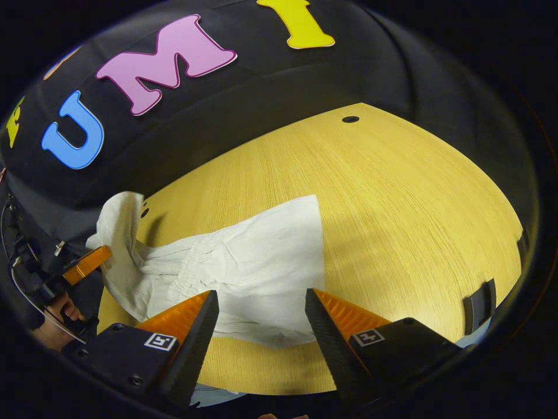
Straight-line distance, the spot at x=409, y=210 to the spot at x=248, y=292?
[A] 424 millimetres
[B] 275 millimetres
[B] 275 millimetres
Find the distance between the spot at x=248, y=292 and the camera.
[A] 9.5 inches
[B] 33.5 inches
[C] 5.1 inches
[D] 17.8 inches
[A] 9.5 inches
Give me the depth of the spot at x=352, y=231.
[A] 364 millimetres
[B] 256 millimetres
[B] 256 millimetres
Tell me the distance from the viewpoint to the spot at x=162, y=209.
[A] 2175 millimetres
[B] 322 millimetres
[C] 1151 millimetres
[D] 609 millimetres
[D] 609 millimetres
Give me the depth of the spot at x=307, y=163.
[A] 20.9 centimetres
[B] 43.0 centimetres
[B] 43.0 centimetres
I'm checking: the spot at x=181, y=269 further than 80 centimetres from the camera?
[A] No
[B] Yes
[A] No
